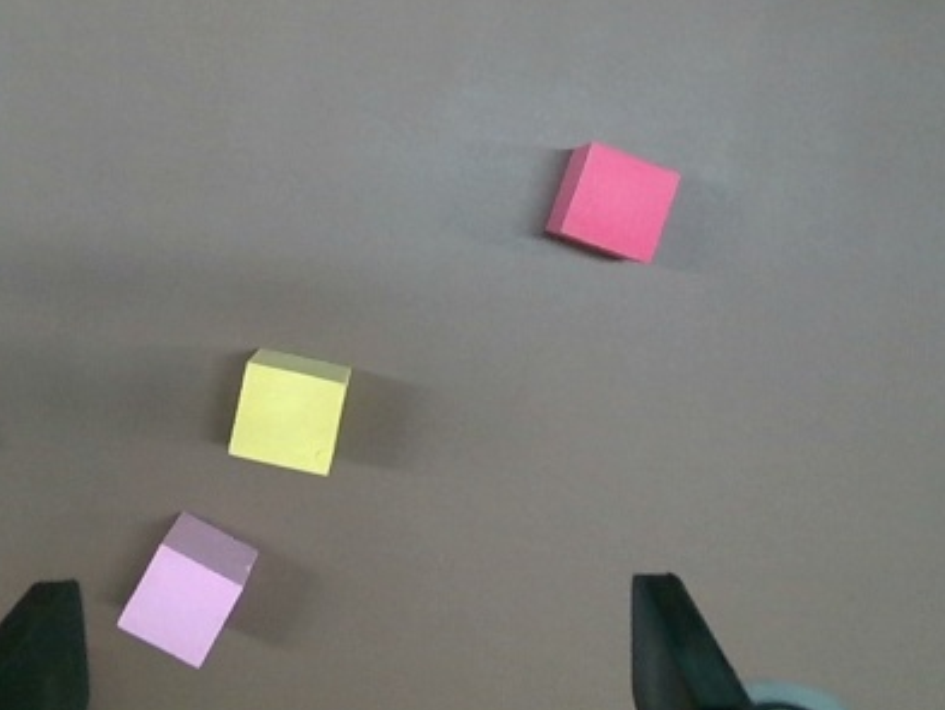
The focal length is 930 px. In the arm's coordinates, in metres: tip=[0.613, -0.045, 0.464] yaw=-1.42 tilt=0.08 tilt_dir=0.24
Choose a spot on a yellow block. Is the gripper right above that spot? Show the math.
Yellow block: at (289, 395)
Going straight down, the gripper lands at: (405, 315)
Error right in the image ≈ -0.070 m
Error up in the image ≈ -0.042 m
Image right, in the arm's axes = (cos(yaw), sin(yaw)) = (cos(-1.42), sin(-1.42)) = (0.150, -0.989)
Image up, in the arm's axes = (-sin(yaw), cos(yaw)) = (0.989, 0.150)
Move = error right × image right + error up × image up = -0.070 × (0.150, -0.989) + (-0.042) × (0.989, 0.150) = (-0.052, 0.063) m
Target = tip + move = (0.613, -0.045) + (-0.052, 0.063) = (0.561, 0.018) m
Length of the move = √((-0.052)² + 0.063²) = 0.082 m
Lined up (within 0.02 m)? 0.082 ≥ 0.02, so no
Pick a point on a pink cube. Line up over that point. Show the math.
Pink cube: at (616, 196)
Going straight down, the gripper lands at: (405, 315)
Error right in the image ≈ 0.131 m
Error up in the image ≈ 0.077 m
Image right, in the arm's axes = (cos(yaw), sin(yaw)) = (cos(-1.42), sin(-1.42)) = (0.150, -0.989)
Image up, in the arm's axes = (-sin(yaw), cos(yaw)) = (0.989, 0.150)
Move = error right × image right + error up × image up = 0.131 × (0.150, -0.989) + 0.077 × (0.989, 0.150) = (0.096, -0.118) m
Target = tip + move = (0.613, -0.045) + (0.096, -0.118) = (0.709, -0.163) m
Length of the move = √(0.096² + (-0.118)²) = 0.152 m
Lined up before moving (within 0.02 m)? 0.152 ≥ 0.02, so no
